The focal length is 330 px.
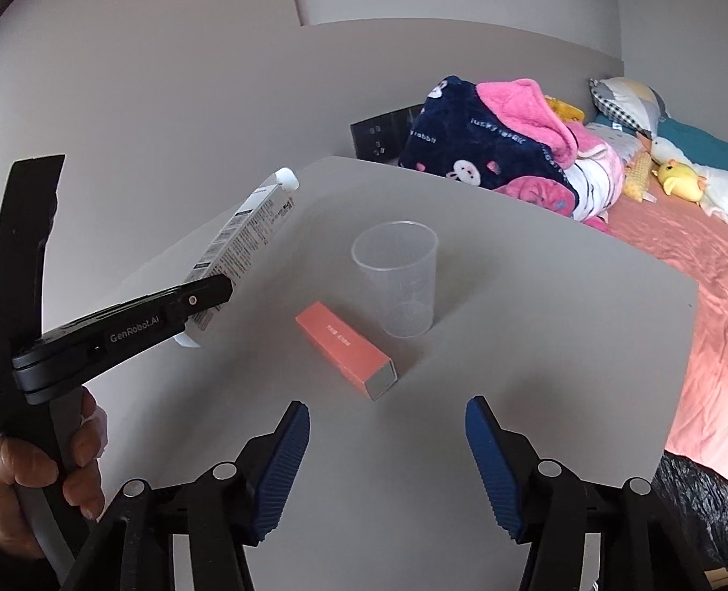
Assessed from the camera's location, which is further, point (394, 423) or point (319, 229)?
point (319, 229)

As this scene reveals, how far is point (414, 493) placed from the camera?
0.401ft

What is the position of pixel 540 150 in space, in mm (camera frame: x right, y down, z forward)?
(234, -204, 369)

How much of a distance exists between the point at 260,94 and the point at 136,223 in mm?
228

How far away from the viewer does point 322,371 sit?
0.183m

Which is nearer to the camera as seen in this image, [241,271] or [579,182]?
[241,271]

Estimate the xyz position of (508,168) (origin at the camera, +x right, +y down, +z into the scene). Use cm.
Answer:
(19.4, -17.8, 39.7)

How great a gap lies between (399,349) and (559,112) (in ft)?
2.296

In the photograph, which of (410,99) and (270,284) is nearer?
(270,284)

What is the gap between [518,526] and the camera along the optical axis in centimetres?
5.4

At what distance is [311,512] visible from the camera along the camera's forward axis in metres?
0.124

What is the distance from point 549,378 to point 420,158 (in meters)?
0.428

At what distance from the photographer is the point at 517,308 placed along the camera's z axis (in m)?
0.186

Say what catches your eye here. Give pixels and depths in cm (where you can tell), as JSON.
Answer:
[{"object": "dark switch panel", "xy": [381, 131], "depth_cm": 50.9}, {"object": "clear plastic cup", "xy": [400, 277]}, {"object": "orange box", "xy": [346, 349], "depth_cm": 16.4}]

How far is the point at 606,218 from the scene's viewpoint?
0.655 m

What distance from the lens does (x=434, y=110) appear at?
45.5cm

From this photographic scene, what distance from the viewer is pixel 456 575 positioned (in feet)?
0.297

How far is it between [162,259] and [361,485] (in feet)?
1.188
